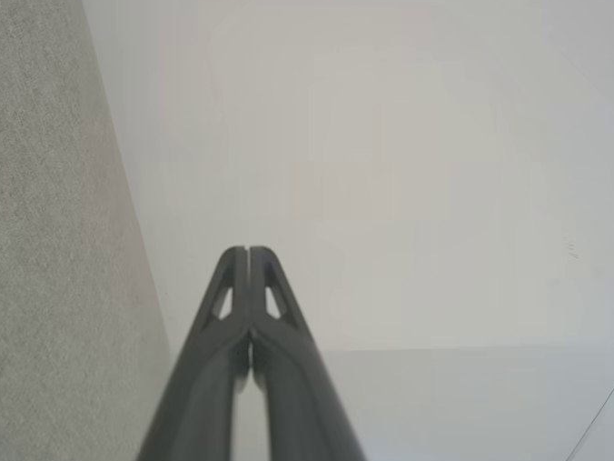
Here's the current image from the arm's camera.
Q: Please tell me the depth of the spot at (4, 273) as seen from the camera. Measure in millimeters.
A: That's 200 millimeters.
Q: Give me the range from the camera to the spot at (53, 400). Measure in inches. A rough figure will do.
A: Close to 10 inches.
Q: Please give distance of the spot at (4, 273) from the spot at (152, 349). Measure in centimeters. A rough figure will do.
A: approx 26 centimeters
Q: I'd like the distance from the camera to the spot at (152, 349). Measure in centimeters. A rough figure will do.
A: Approximately 44 centimeters.
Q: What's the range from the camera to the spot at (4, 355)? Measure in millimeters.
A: The camera is 202 millimeters from the spot at (4, 355).
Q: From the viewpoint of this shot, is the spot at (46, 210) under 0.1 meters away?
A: No
